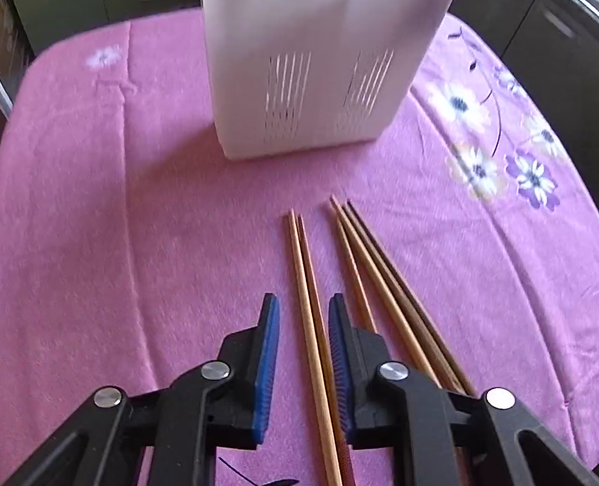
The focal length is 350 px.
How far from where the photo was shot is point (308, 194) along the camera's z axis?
245 millimetres

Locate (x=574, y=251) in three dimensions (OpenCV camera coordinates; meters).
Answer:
(0.260, 0.013, 0.255)

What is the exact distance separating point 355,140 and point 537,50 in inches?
29.47

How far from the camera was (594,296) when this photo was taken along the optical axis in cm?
23.9

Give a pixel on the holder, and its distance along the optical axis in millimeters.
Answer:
[317, 42], 163 millimeters

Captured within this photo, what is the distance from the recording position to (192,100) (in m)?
0.27

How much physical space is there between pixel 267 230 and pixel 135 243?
0.09 meters

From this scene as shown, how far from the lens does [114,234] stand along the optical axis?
216 millimetres

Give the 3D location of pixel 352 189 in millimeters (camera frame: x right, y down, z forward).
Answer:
(39, -39, 252)

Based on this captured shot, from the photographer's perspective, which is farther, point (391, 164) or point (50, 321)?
point (391, 164)

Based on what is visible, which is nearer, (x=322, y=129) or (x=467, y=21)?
(x=322, y=129)

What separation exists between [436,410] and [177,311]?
0.17 m

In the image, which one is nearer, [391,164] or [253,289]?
[253,289]

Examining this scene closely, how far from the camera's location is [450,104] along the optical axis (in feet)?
1.01

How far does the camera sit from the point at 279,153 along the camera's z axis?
25.3 cm

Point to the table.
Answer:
(90, 246)

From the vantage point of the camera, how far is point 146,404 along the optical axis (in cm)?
7.4

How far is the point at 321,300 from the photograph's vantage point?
0.21 m

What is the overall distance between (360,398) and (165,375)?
0.15 meters
